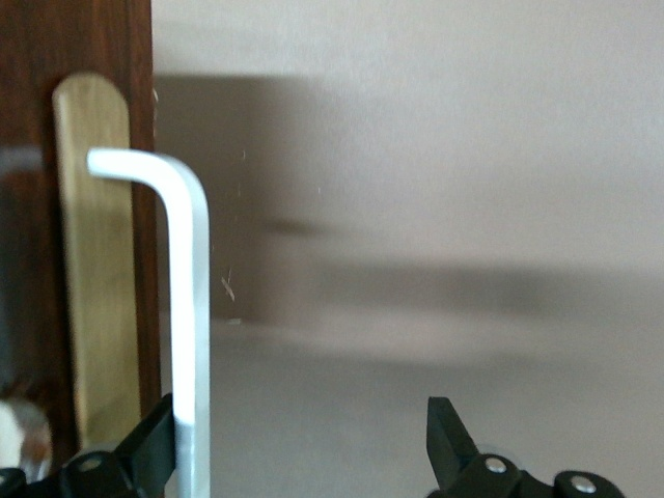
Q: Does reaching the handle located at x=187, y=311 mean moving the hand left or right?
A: Left.
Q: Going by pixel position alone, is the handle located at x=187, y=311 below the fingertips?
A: No.
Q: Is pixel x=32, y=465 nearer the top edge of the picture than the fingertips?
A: No.
